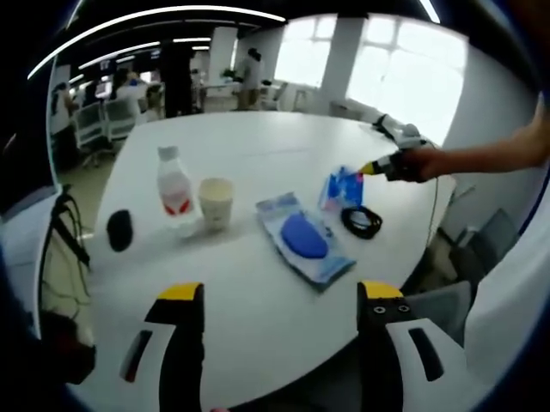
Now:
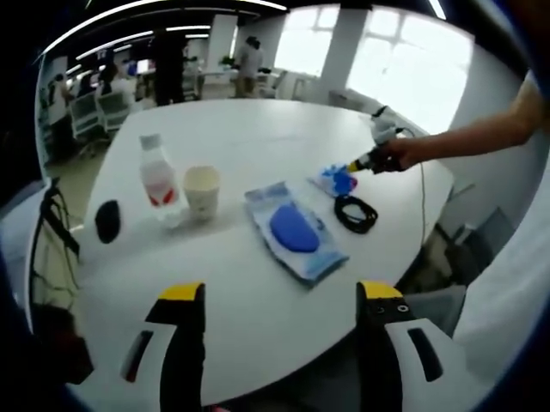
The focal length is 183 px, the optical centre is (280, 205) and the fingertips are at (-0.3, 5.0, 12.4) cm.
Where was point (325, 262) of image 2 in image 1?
[334, 267]
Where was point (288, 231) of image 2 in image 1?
[298, 238]
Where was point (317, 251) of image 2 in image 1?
[326, 256]
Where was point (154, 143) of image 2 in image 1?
[171, 155]
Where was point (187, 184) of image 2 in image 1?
[202, 195]
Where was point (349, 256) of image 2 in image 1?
[356, 260]
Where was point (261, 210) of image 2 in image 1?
[272, 220]
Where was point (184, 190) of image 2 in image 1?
[199, 200]
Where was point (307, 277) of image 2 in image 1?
[319, 281]
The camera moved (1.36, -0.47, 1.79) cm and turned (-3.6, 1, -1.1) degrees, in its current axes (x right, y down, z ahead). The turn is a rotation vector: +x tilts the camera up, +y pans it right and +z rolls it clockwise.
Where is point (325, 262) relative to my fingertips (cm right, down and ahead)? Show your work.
Same point in image 1: (334, 267)
Lens distortion: small
Without the rotation = (334, 267) rotated by (3.6, -1, 1.1) degrees = (328, 255)
Disparity in y = 255 - 262 = -7 px, too small to triangulate
Depth by eye ≈ 29.1 cm
Right of the camera ≈ 7.6 cm
Down from the camera ≈ 9.6 cm
Offset = (right, down, depth) - fingertips = (7.6, 9.6, 29.1) - (-0.3, 5.0, 12.4) = (7.9, 4.6, 16.7) cm
Between the fingers? no
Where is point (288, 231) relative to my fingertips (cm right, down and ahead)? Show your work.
Same point in image 1: (298, 238)
Lens distortion: small
Without the rotation = (298, 238) rotated by (3.6, -1, 1.1) degrees = (294, 227)
Disparity in x = 294 - 288 = 6 px, too small to triangulate
Depth by eye ≈ 33.2 cm
Right of the camera = (x - centre x) * depth / focal length = (288 - 280) * 33.2 / 183 = 1.5 cm
Down from the camera = (y - centre y) * depth / focal length = (231 - 205) * 33.2 / 183 = 4.7 cm
Offset = (right, down, depth) - fingertips = (1.5, 4.7, 33.2) - (-0.3, 5.0, 12.4) = (1.8, -0.3, 20.8) cm
Between the fingers? no
